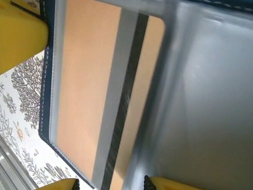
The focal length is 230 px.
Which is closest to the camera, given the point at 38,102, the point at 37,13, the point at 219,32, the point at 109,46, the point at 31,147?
the point at 219,32

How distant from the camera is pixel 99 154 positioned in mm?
109

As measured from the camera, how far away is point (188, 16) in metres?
0.074

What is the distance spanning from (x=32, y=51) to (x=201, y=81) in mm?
86

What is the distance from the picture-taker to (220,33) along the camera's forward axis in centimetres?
7.1

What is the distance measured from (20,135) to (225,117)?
171mm

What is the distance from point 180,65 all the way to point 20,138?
16.7cm

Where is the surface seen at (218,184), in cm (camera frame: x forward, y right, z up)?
(8.3, 3.2, -3.2)

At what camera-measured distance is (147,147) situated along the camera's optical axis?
96mm

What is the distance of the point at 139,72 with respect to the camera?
0.083 metres

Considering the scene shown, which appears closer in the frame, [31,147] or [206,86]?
[206,86]

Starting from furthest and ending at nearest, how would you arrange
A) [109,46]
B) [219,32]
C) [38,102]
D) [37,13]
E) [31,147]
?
[31,147] → [38,102] → [37,13] → [109,46] → [219,32]

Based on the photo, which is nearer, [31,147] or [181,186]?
[181,186]

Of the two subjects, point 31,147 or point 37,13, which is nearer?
point 37,13

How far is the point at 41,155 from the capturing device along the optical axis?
175 millimetres

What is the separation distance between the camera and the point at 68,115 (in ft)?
0.402

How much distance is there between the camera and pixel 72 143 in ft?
0.414

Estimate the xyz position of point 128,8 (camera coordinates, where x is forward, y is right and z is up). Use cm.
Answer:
(8.2, 0.1, 3.1)

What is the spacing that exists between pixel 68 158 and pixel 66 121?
2.5 centimetres

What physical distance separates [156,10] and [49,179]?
15.5 centimetres

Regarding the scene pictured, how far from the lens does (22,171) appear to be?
212 millimetres

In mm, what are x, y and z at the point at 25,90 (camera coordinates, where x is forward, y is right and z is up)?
(166, -76, 4)

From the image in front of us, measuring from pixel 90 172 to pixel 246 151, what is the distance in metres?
0.075
